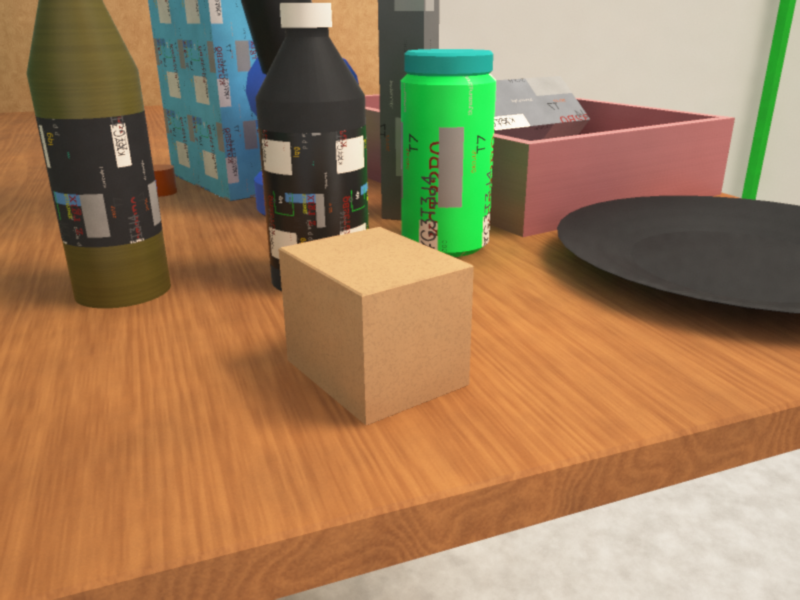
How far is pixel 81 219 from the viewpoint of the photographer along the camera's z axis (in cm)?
39.5

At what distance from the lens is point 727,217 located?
0.556m

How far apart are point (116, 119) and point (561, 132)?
51.1cm

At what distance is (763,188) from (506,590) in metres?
2.131

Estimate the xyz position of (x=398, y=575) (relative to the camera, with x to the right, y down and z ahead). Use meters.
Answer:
(-0.003, 0.560, 1.359)

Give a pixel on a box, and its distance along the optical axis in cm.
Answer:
[377, 320], 27.9 cm

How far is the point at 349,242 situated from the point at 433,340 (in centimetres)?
6.9

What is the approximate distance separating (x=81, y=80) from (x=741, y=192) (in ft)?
9.410

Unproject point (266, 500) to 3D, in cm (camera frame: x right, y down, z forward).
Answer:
(-5.0, 7.5, 25.0)

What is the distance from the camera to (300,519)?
0.240 metres

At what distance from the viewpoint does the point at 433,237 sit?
0.490m

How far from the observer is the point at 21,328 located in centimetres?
39.1

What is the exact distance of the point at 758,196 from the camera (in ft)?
8.928

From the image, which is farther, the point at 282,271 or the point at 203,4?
the point at 203,4

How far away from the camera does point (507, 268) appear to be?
0.478 m

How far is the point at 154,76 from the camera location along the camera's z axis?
1367mm

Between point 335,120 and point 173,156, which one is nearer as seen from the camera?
point 335,120

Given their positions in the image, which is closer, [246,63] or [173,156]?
[246,63]
